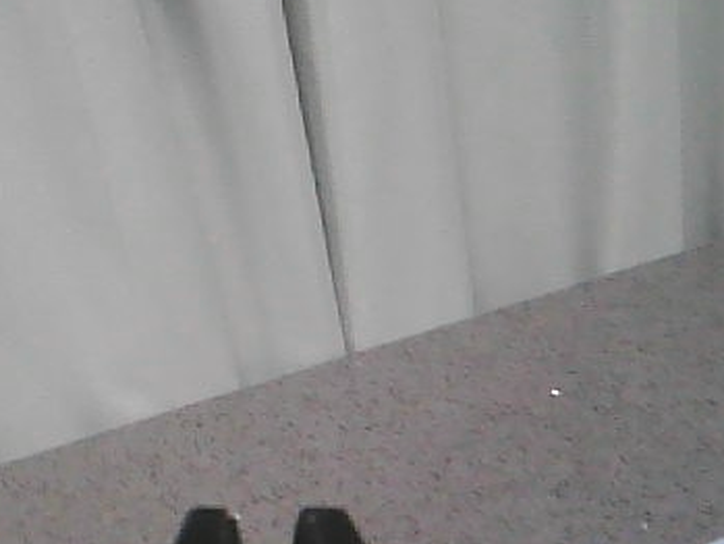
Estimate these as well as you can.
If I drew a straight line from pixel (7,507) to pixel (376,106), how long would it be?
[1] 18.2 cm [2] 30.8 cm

[2] 30.8 cm

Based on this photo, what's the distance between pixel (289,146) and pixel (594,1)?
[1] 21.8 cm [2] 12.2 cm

[1] 21.8 cm

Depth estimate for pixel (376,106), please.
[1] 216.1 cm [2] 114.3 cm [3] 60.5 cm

[3] 60.5 cm

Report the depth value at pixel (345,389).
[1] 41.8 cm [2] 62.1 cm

[2] 62.1 cm

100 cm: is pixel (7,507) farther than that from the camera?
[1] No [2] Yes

[1] No

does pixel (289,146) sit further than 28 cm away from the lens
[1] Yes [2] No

[1] Yes

